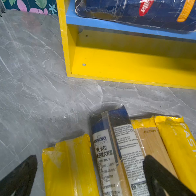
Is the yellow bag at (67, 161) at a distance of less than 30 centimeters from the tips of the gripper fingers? yes
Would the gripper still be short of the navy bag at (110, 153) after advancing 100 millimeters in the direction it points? no
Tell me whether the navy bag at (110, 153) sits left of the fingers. no
